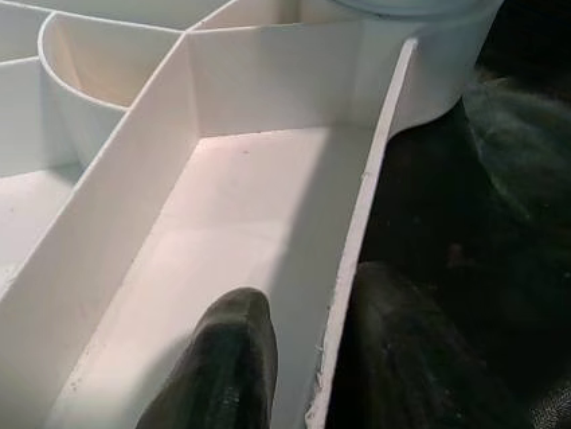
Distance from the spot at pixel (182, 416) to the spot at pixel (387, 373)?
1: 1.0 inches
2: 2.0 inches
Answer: 1
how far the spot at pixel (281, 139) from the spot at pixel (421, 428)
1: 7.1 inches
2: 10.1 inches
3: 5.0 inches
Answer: 3
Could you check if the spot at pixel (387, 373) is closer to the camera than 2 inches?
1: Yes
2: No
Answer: 2
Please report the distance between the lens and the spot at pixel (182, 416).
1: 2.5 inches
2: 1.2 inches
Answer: 1
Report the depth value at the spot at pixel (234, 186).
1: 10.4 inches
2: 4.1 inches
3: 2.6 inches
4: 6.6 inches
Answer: 4
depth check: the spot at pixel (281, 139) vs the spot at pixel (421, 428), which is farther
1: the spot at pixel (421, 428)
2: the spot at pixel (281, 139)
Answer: 2
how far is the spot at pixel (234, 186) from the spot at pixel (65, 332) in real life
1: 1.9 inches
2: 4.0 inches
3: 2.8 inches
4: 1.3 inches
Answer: 3
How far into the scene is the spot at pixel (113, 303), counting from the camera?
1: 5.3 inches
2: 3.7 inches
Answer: 1
